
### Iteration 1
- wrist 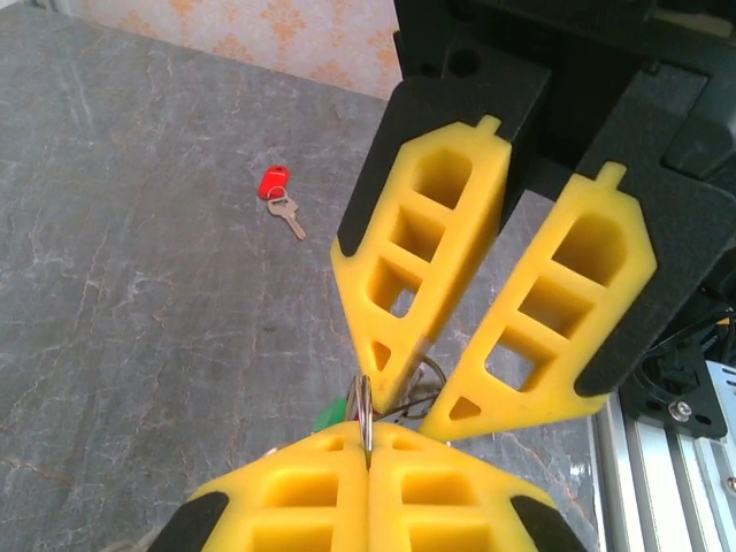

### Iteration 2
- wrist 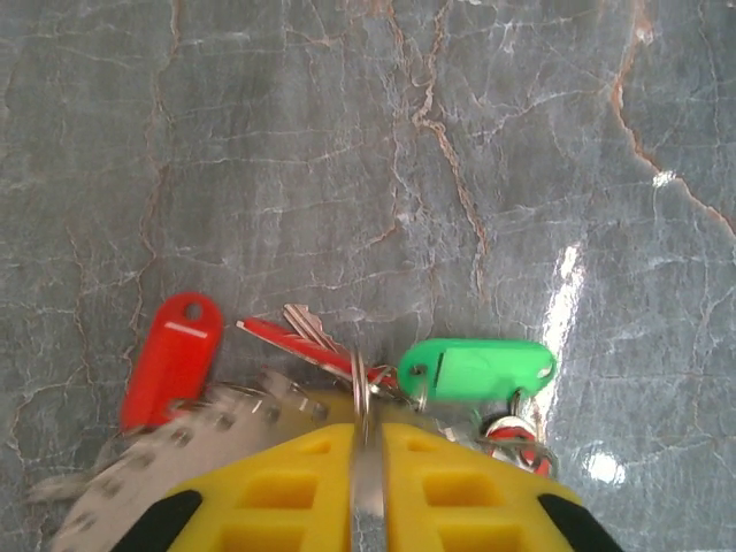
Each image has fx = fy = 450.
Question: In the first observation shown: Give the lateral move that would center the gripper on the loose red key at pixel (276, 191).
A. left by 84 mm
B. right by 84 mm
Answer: A

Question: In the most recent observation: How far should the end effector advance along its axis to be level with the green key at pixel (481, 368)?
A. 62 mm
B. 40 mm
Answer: B

